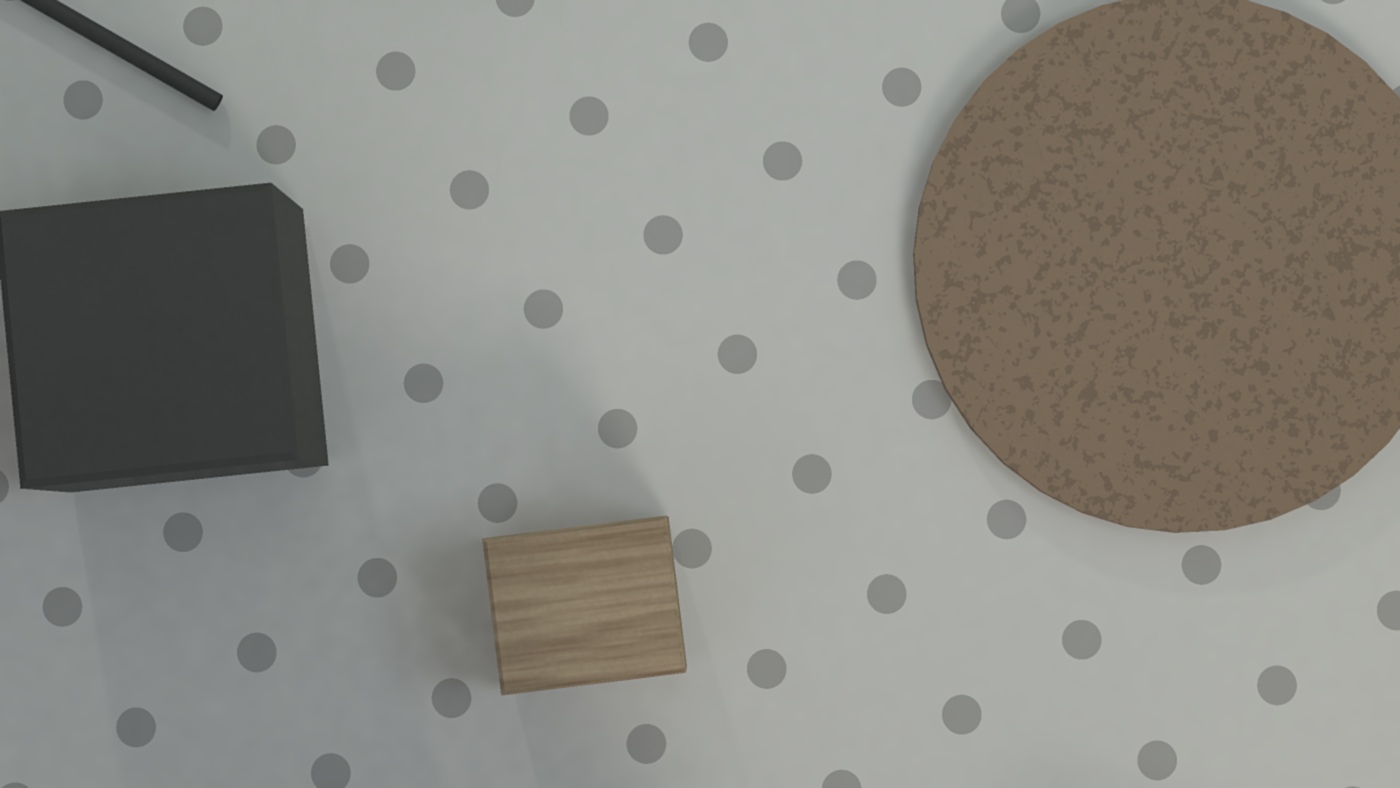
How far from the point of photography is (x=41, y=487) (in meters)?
0.492

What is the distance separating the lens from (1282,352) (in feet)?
1.722

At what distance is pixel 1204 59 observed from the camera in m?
0.527

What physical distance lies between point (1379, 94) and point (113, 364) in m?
0.205

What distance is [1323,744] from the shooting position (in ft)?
1.726

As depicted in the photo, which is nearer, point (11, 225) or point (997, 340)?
point (11, 225)

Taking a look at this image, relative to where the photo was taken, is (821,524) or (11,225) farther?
(821,524)

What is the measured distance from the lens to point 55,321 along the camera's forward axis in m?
0.488

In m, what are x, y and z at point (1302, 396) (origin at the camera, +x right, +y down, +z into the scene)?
(0.096, 0.000, 0.525)

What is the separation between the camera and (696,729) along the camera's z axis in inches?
20.72

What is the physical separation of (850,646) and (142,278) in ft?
0.419

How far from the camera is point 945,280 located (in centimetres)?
52.5

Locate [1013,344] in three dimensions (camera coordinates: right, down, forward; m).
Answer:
(0.050, -0.008, 0.525)

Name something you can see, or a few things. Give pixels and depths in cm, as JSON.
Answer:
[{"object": "coaster", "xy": [1171, 263], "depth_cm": 52.5}]

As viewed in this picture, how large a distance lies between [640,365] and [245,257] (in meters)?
0.073

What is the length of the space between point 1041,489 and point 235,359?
130mm

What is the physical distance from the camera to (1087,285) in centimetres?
52.5
